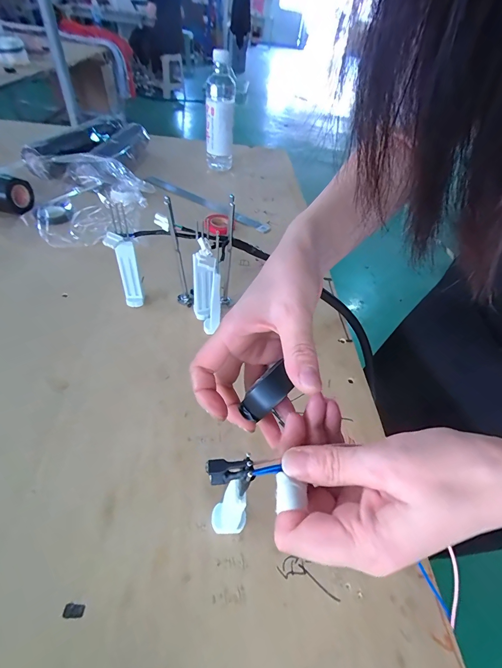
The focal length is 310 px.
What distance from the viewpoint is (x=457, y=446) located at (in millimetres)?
148

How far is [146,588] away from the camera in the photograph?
0.240 metres

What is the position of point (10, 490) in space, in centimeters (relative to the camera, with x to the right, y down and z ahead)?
(-21.3, 13.9, 27.7)

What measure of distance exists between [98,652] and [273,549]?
0.138m

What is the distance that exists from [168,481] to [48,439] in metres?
0.127

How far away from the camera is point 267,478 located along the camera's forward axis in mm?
295

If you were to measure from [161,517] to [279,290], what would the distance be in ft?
0.725

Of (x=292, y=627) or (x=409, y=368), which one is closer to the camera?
(x=292, y=627)

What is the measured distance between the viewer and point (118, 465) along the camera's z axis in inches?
11.76

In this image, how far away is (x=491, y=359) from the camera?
46.2 centimetres

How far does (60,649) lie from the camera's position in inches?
8.33

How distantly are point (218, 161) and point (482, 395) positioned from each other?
756 millimetres

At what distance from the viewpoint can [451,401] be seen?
19.22 inches

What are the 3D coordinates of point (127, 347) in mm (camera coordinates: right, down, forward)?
(-154, 17, 390)

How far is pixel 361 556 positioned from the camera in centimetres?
14.2

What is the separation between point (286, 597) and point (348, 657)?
0.054m

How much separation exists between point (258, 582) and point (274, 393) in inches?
6.53

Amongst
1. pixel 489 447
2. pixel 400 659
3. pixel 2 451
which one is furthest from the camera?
pixel 2 451

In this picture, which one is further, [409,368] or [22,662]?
[409,368]

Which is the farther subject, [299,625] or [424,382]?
[424,382]

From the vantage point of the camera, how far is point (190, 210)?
2.257 ft

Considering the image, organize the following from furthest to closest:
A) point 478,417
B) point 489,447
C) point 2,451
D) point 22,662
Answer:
point 478,417, point 2,451, point 22,662, point 489,447

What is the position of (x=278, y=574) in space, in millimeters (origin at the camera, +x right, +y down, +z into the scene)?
(23, 196, 255)
